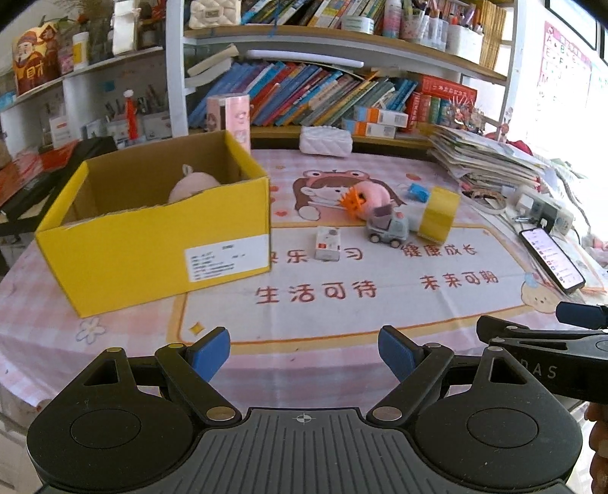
1. Tell me the distance from the viewpoint to the spot at (347, 319).
28.0 cm
2. What is the depth value of the spot at (336, 283)?
31.9 cm
3. Distance between the spot at (306, 262) and the spot at (336, 283) please
4.8 cm
4. the spot at (306, 262) vs the spot at (520, 383), which is further away
the spot at (306, 262)
5. i need the depth for the spot at (226, 131)
38.8 cm
6. Tell me how far into the scene the spot at (102, 293) sits, measured from the camera.
23.8 cm
